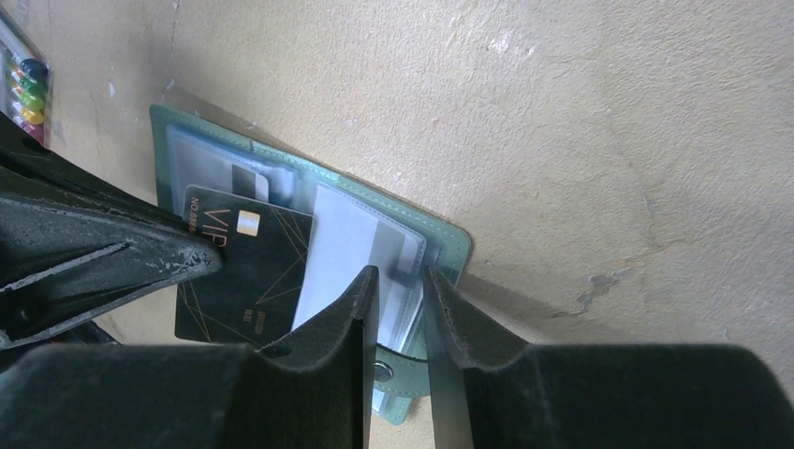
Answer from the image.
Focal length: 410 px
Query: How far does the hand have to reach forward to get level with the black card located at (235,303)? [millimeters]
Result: In the gripper's forward direction, the gap from the tips to the black card located at (235,303) measures 10 millimeters.
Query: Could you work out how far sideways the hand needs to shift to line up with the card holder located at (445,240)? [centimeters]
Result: The left/right displacement of the card holder located at (445,240) relative to the tool tip is 1.6 centimeters to the right.
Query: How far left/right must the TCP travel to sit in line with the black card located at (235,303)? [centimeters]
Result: The off-center distance of the black card located at (235,303) from the gripper centerline is 7.8 centimeters to the left.
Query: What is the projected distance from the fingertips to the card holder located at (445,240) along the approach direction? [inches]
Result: The remaining forward travel before the fingers are even with the card holder located at (445,240) is 0.3 inches.
